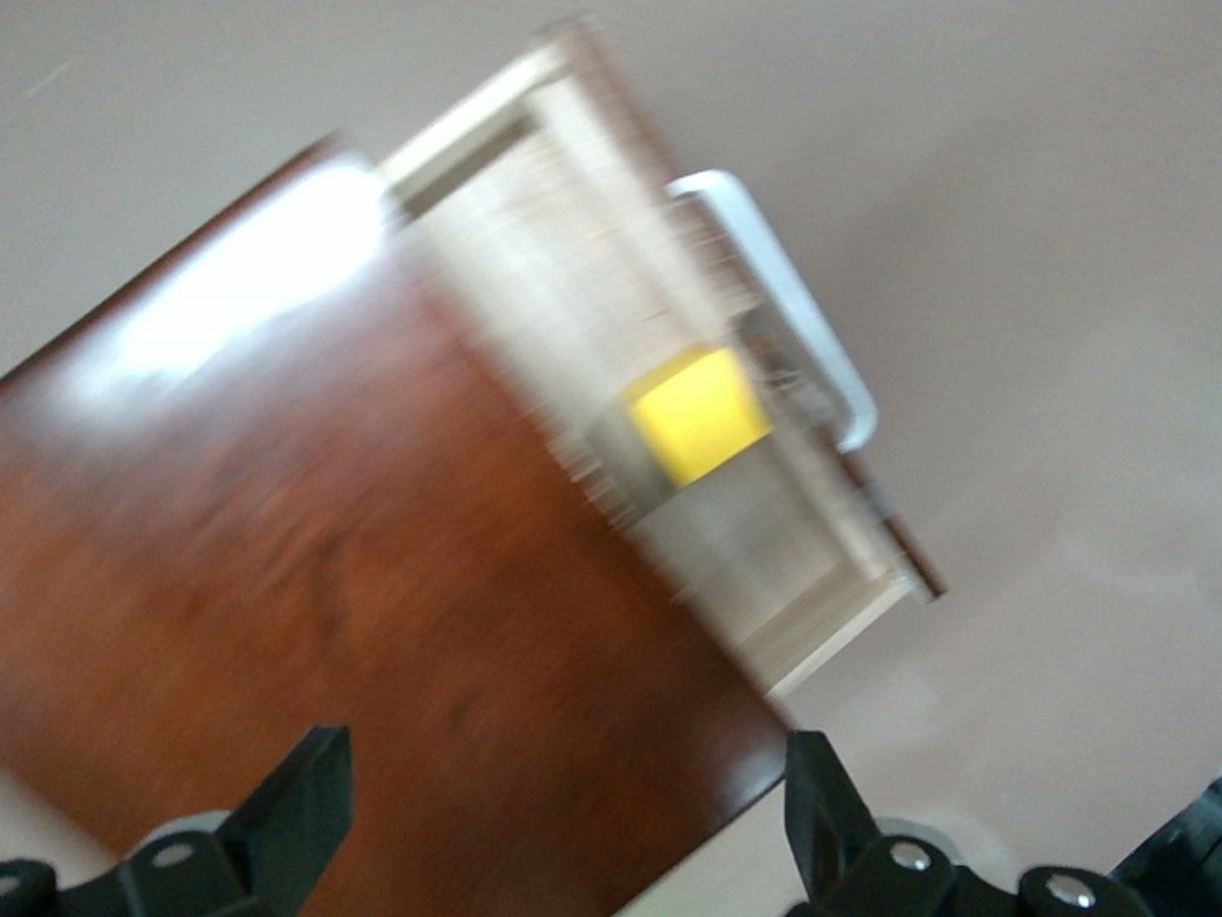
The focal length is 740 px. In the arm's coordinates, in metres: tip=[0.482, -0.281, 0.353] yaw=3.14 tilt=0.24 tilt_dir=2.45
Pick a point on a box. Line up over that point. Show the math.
Box: at (346, 575)
Going straight down, the gripper lands at: (525, 534)
Gap right in the picture ≈ -0.073 m
Gap up in the picture ≈ -0.011 m
Picture right, in the arm's axes = (cos(yaw), sin(yaw)) = (cos(3.14), sin(3.14)) = (-1.000, 0.002)
Picture up, in the arm's axes = (-sin(yaw), cos(yaw)) = (-0.002, -1.000)
Move = gap right × picture right + gap up × picture up = -0.073 × (-1.000, 0.002) + (-0.011) × (-0.002, -1.000) = (0.073, 0.011) m
Goal = tip + move = (0.482, -0.281) + (0.073, 0.011) = (0.555, -0.270) m
Distance to move = √(0.073² + 0.011²) = 0.074 m
Already lined up (within 0.02 m)? 0.074 ≥ 0.02, so no
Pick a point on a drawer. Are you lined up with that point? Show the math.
Drawer: at (554, 232)
Going straight down, the gripper lands at: (525, 534)
Gap right in the picture ≈ 0.027 m
Gap up in the picture ≈ 0.127 m
Picture right, in the arm's axes = (cos(yaw), sin(yaw)) = (cos(3.14), sin(3.14)) = (-1.000, 0.002)
Picture up, in the arm's axes = (-sin(yaw), cos(yaw)) = (-0.002, -1.000)
Move = gap right × picture right + gap up × picture up = 0.027 × (-1.000, 0.002) + 0.127 × (-0.002, -1.000) = (-0.027, -0.127) m
Goal = tip + move = (0.482, -0.281) + (-0.027, -0.127) = (0.455, -0.408) m
Distance to move = √((-0.027)² + (-0.127)²) = 0.130 m
Lined up (within 0.02 m)? 0.130 ≥ 0.02, so no
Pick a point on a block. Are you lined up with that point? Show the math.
Block: at (697, 415)
Going straight down, the gripper lands at: (525, 534)
Gap right in the picture ≈ 0.088 m
Gap up in the picture ≈ 0.038 m
Picture right, in the arm's axes = (cos(yaw), sin(yaw)) = (cos(3.14), sin(3.14)) = (-1.000, 0.002)
Picture up, in the arm's axes = (-sin(yaw), cos(yaw)) = (-0.002, -1.000)
Move = gap right × picture right + gap up × picture up = 0.088 × (-1.000, 0.002) + 0.038 × (-0.002, -1.000) = (-0.088, -0.038) m
Goal = tip + move = (0.482, -0.281) + (-0.088, -0.038) = (0.394, -0.319) m
Distance to move = √((-0.088)² + (-0.038)²) = 0.096 m
Lined up (within 0.02 m)? 0.096 ≥ 0.02, so no
